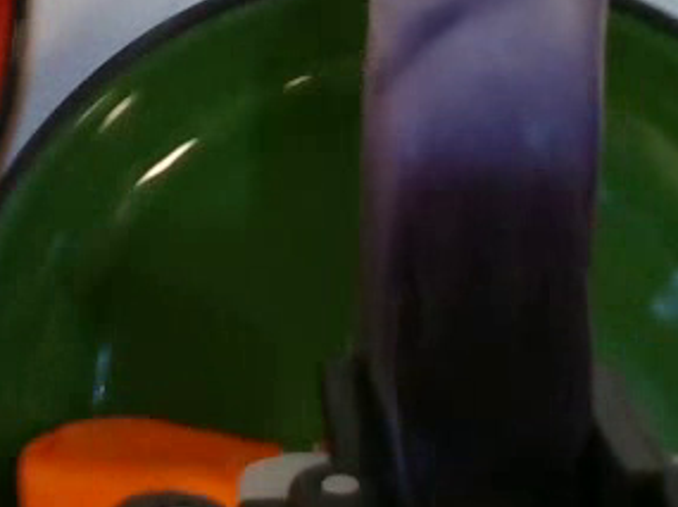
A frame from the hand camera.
- Say how far the spot at column 179, row 291 is from the purple eggplant at pixel column 488, row 132. Tell me briefly.
- My estimate is 8.5 in.
- Range to the purple eggplant at pixel column 488, row 132? Tell me briefly.
- Approximately 6.0 in.
- Which has more distance from the camera: the spot at column 565, row 405 or the spot at column 113, row 332? Tell me briefly.
- My answer is the spot at column 113, row 332.
- What distance separates the spot at column 127, row 63 from the camera? Tell me briefly.
- Depth: 13.1 in.
